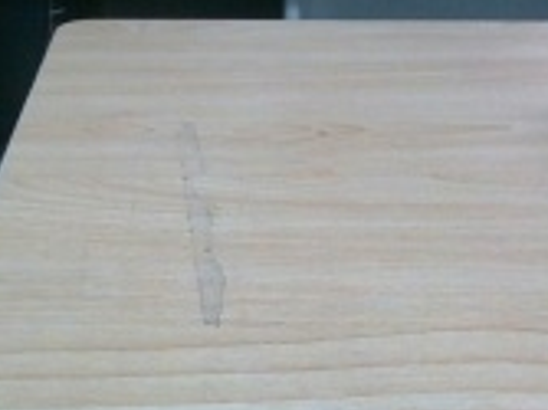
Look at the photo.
nearest to cam (the surface at <205, 237>|the surface at <349, 355>) ... The surface at <349, 355>.
depth reading for the surface at <529, 375> ... 0.210 m.
the surface at <523, 309> distance from lens ... 0.236 m.
depth of the surface at <201, 339> ... 0.212 m.
camera range to the surface at <211, 300> ... 0.229 m.
spatial distance the surface at <201, 339> to the surface at <529, 375> ... 0.093 m.
distance from the surface at <300, 303> to the surface at <211, 300> ... 0.028 m.
